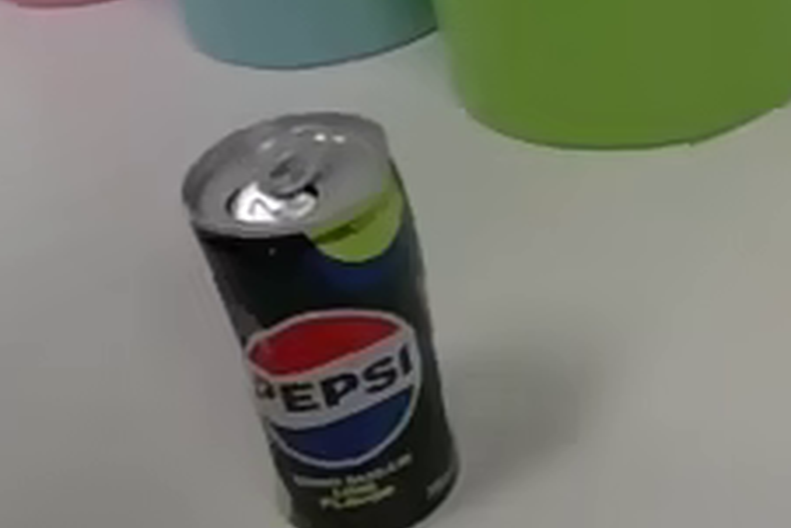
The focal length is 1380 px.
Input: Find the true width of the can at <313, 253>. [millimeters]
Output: 46 millimeters.
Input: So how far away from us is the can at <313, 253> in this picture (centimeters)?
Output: 31.5 centimeters.
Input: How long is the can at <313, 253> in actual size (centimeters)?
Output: 11.0 centimeters.
